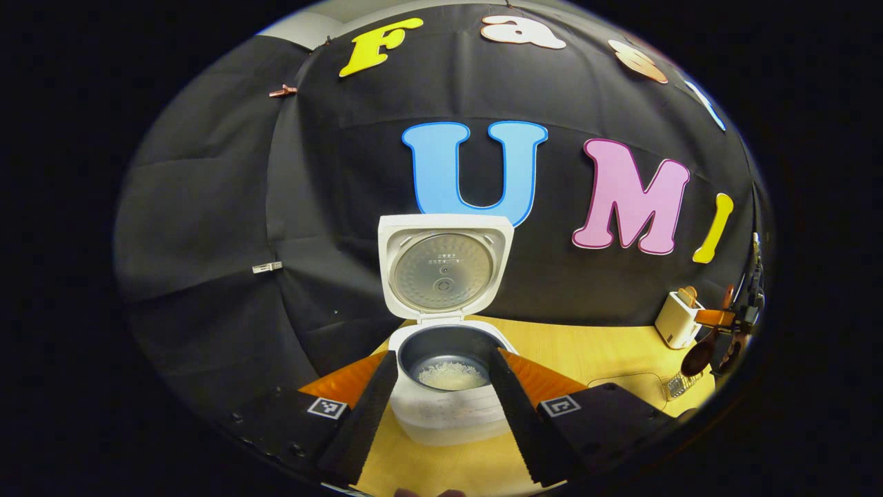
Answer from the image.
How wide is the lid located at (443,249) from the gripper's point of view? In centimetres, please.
22.6 centimetres

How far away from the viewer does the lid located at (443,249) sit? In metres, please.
0.373 metres

